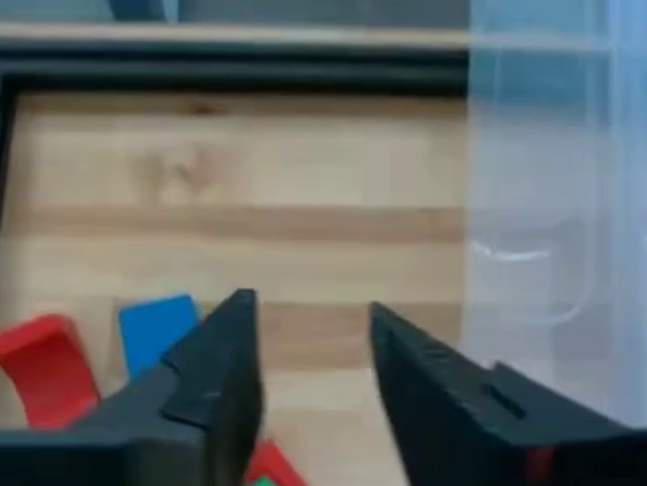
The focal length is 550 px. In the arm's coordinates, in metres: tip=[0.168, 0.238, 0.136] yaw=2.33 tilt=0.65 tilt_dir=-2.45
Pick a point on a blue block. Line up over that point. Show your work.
Blue block: pixel (157, 323)
Spot straight below the gripper: (266, 355)
Gap right in the image ≈ -0.047 m
Gap up in the image ≈ 0.012 m
Image right, in the arm's axes = (cos(yaw), sin(yaw)) = (cos(2.33), sin(2.33)) = (-0.688, 0.725)
Image up, in the arm's axes = (-sin(yaw), cos(yaw)) = (-0.725, -0.688)
Move = gap right · image right + gap up · image up = -0.047 · (-0.688, 0.725) + 0.012 · (-0.725, -0.688) = (0.024, -0.042) m
New position = tip + move = (0.168, 0.238) + (0.024, -0.042) = (0.192, 0.196) m
Length of the move = √(0.024² + (-0.042)²) = 0.048 m
Lined up before the move (within 0.02 m)? 0.048 ≥ 0.02, so no
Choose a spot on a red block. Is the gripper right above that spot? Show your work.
Red block: pixel (36, 350)
Spot straight below the gripper: (266, 355)
Gap right in the image ≈ -0.094 m
Gap up in the image ≈ 0.000 m
Image right, in the arm's axes = (cos(yaw), sin(yaw)) = (cos(2.33), sin(2.33)) = (-0.688, 0.725)
Image up, in the arm's axes = (-sin(yaw), cos(yaw)) = (-0.725, -0.688)
Move = gap right · image right + gap up · image up = -0.094 · (-0.688, 0.725) + 0.000 · (-0.725, -0.688) = (0.065, -0.068) m
New position = tip + move = (0.168, 0.238) + (0.065, -0.068) = (0.233, 0.170) m
Length of the move = √(0.065² + (-0.068)²) = 0.094 m
Lined up (within 0.02 m)? 0.094 ≥ 0.02, so no
